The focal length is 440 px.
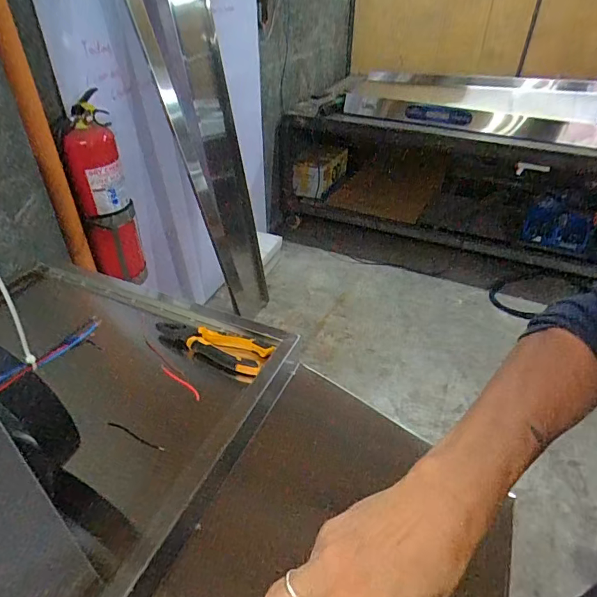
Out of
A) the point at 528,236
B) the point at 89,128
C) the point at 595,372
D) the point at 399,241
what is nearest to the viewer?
the point at 595,372

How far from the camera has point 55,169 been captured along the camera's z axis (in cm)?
119.5

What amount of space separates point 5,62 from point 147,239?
979mm

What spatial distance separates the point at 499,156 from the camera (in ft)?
6.81

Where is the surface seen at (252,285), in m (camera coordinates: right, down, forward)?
(-0.244, -0.069, 2.322)

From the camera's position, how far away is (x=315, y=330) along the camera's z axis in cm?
207.2

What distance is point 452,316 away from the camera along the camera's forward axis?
6.952 ft

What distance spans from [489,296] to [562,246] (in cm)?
47.2

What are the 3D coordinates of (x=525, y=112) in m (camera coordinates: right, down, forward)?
(1.134, -0.933, 2.211)

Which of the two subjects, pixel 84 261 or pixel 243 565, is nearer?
pixel 243 565

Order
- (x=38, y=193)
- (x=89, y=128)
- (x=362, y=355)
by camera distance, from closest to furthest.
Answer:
(x=38, y=193) < (x=89, y=128) < (x=362, y=355)

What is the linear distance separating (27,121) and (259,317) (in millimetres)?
1299

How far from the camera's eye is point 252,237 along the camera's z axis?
2223mm

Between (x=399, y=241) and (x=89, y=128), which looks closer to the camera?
(x=89, y=128)

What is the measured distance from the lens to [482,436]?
0.31 meters

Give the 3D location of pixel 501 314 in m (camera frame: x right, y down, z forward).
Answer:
(0.966, 0.078, 2.102)

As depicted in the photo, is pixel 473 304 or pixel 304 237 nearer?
pixel 473 304

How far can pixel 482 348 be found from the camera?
1948 millimetres

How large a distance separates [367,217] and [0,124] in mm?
1899

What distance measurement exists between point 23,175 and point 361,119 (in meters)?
1.71

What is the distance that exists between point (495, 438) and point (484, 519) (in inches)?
2.28

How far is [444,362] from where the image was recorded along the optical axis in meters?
1.92

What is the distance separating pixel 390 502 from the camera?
11.48 inches
